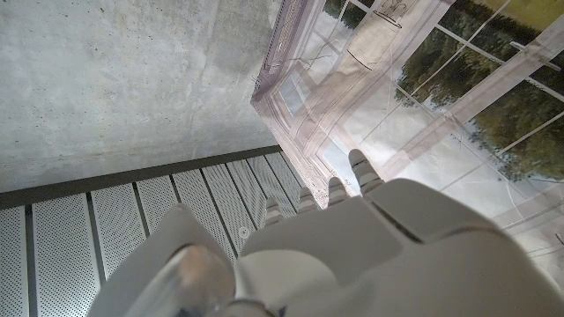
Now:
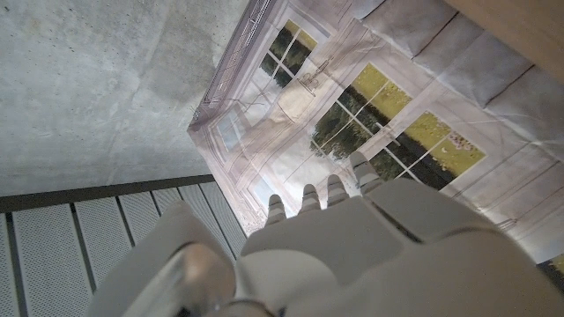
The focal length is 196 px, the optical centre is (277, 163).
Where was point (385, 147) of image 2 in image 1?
[528, 77]
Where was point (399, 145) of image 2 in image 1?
[559, 70]
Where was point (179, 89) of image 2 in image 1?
[239, 60]
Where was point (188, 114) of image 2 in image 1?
[249, 86]
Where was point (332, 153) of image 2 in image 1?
[430, 100]
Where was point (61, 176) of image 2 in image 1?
[160, 153]
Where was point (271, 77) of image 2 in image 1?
[338, 19]
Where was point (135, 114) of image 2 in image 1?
[205, 93]
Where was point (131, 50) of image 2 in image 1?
[195, 27]
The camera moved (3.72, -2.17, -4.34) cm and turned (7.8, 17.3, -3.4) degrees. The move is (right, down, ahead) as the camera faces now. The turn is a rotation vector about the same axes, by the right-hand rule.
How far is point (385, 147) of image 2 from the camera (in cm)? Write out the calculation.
Match in image 1: (528, 77)
Lens distortion: small, but non-square pixels can throw off triangulation
Depth ≈ 52.2 cm
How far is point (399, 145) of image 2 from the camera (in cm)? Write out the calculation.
Match in image 1: (559, 70)
Lens distortion: small, but non-square pixels can throw off triangulation
Depth ≈ 50.8 cm
